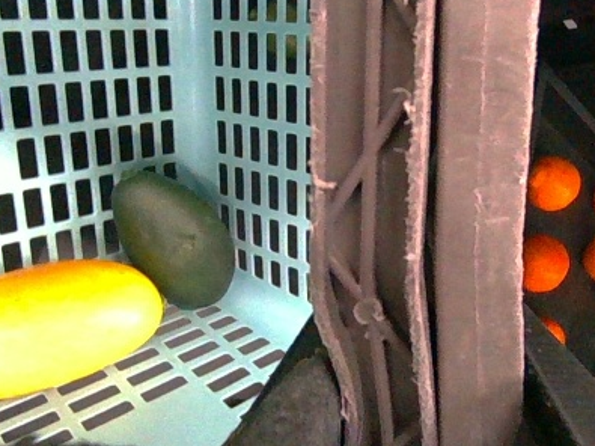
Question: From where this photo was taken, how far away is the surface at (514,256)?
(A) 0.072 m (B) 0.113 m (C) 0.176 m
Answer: (A)

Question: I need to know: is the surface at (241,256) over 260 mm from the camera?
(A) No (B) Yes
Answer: (B)

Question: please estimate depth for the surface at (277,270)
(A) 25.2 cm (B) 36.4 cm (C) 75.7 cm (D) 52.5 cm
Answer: (B)

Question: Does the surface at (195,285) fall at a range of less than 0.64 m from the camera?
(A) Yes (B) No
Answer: (A)

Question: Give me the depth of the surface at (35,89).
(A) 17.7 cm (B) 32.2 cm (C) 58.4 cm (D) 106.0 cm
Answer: (B)

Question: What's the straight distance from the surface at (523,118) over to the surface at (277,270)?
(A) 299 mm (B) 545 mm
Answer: (A)

